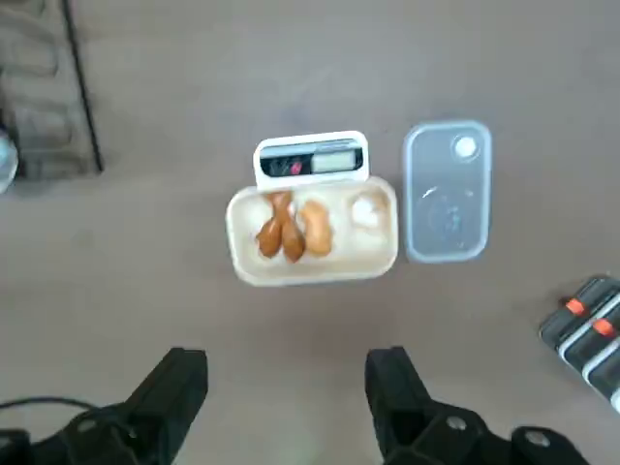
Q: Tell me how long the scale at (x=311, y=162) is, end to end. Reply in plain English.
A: Maybe 0.152 m.
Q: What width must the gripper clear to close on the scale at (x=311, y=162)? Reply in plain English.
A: Looks like 0.062 m.
